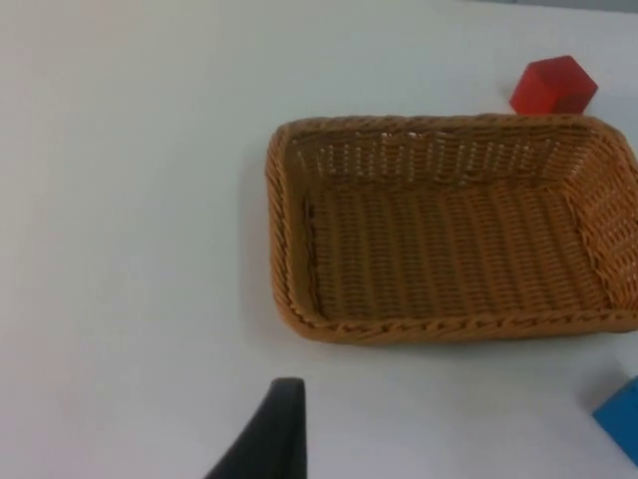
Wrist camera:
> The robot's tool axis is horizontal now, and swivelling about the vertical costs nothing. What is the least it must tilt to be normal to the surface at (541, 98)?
1 degree
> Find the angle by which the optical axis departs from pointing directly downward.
36 degrees
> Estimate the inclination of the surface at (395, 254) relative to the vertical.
89 degrees
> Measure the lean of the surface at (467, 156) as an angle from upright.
19 degrees
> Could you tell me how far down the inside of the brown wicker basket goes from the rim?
2.1 inches
